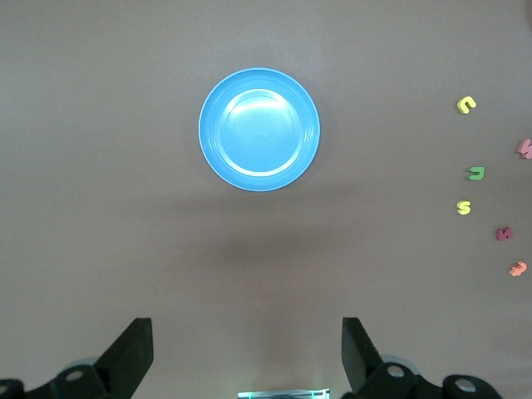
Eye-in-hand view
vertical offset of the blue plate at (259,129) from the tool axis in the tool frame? up 152 millimetres
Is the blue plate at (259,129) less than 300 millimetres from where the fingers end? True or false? false
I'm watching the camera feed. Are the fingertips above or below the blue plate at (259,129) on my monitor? below
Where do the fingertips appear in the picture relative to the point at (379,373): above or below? above
